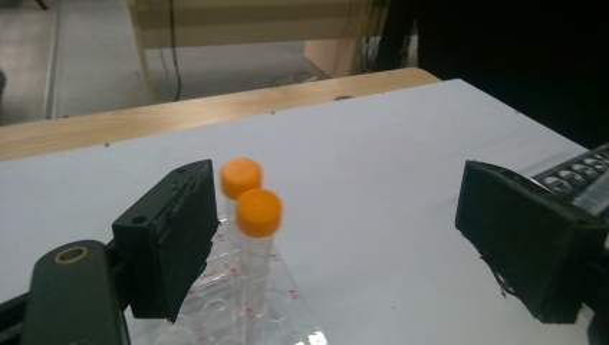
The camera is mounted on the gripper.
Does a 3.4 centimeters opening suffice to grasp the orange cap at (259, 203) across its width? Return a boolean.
True
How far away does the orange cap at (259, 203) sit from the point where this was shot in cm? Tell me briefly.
Maybe 13.9 centimeters.
